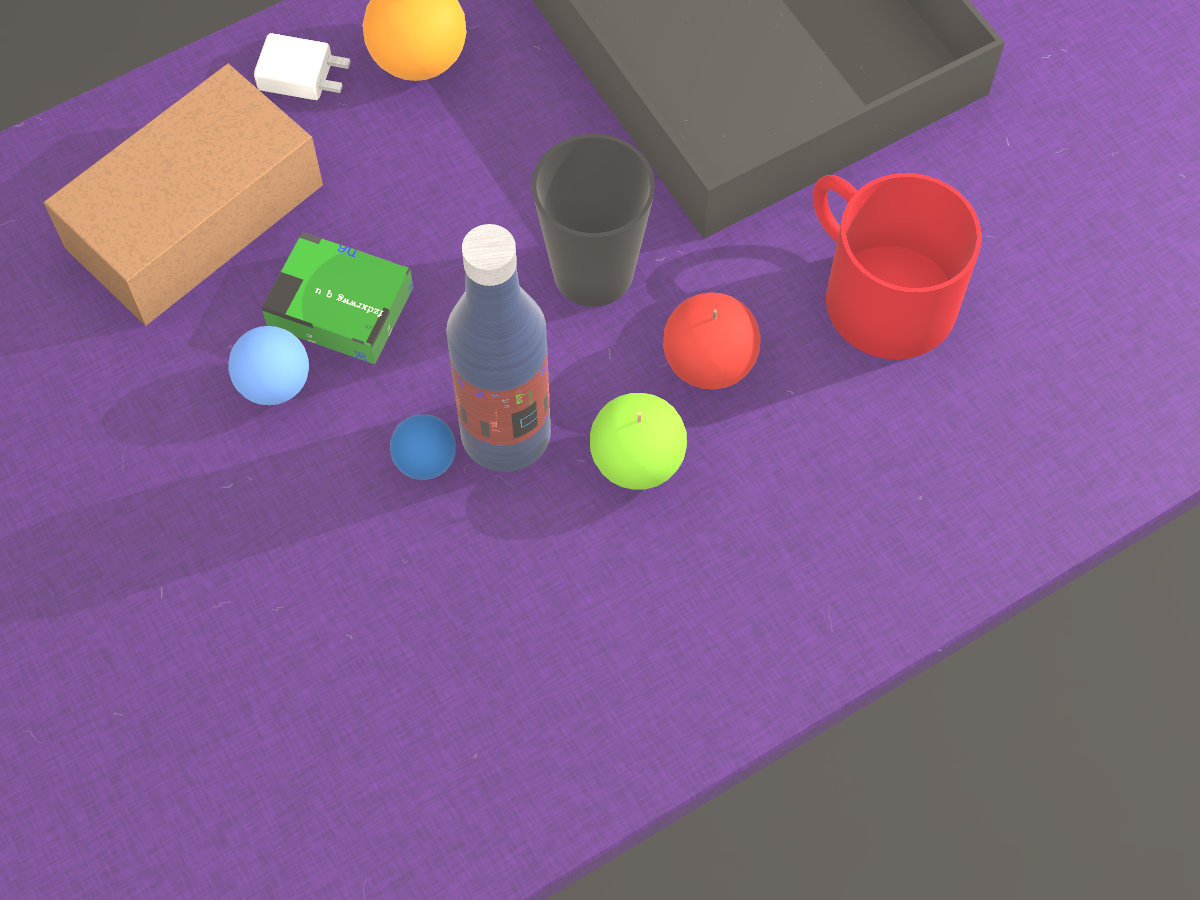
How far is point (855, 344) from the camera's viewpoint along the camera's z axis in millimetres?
1299

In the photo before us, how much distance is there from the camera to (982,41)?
4.456 feet

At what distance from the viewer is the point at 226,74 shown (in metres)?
1.33

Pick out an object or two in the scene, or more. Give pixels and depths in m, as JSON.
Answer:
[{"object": "mug", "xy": [902, 251], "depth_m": 1.331}, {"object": "bottle", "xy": [498, 357], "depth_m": 1.128}]

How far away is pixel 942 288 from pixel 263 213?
0.47 meters

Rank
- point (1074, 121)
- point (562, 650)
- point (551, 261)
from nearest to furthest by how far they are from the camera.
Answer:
point (562, 650), point (551, 261), point (1074, 121)

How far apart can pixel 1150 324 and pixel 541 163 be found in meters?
0.43

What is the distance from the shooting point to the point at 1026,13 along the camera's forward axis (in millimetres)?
1427

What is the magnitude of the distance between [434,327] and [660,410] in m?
0.18

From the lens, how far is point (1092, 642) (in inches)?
81.71

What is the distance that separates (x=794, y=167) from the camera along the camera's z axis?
132.5 centimetres

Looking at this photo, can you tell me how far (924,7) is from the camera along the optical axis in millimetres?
1410

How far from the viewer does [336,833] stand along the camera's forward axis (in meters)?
1.16

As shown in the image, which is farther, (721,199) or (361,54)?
(361,54)

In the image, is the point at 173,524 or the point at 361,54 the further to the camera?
the point at 361,54

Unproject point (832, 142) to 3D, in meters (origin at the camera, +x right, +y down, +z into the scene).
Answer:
(0.161, -0.213, 1.325)

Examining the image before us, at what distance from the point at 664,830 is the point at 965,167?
34.64 inches

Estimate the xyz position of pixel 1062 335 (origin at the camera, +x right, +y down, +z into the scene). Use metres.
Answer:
(0.316, -0.078, 1.307)
